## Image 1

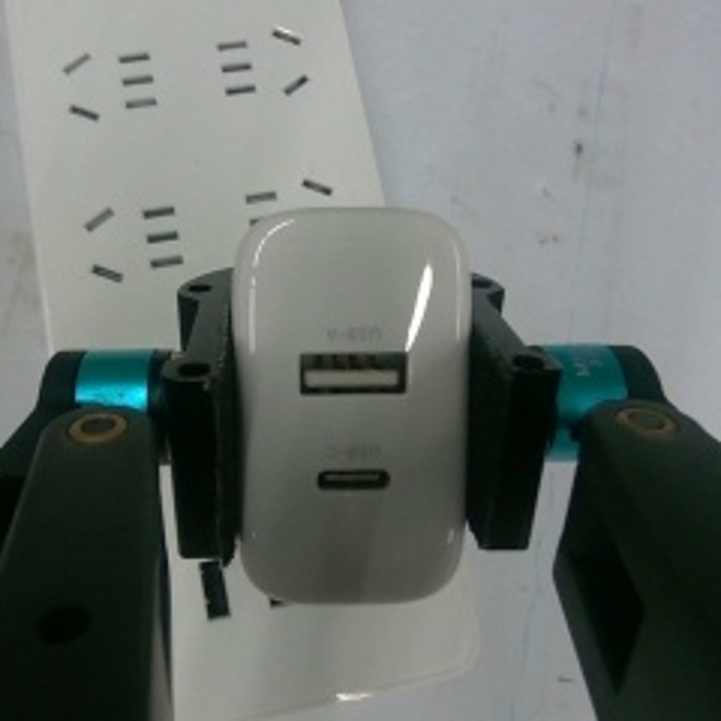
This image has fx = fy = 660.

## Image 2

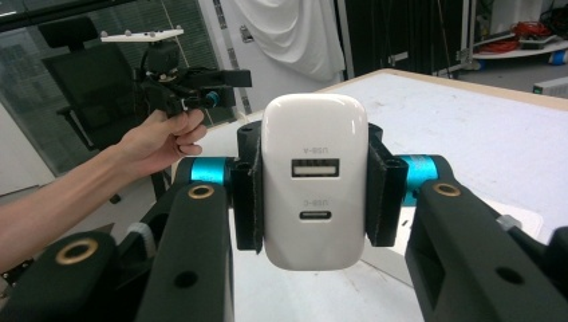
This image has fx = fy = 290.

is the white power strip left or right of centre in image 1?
left
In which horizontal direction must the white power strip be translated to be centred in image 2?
left
